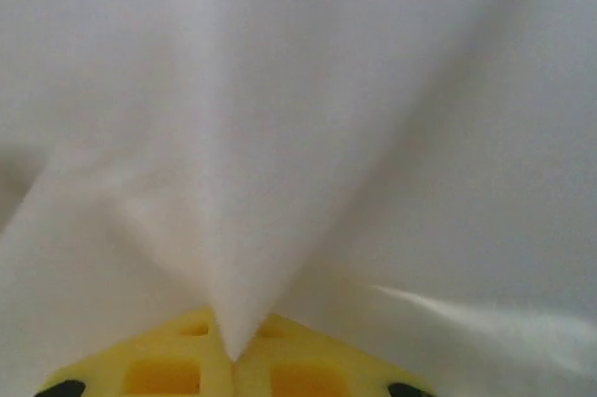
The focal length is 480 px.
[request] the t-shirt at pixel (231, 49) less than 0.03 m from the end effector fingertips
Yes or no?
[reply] no
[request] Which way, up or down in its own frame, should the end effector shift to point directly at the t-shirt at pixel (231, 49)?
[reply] up
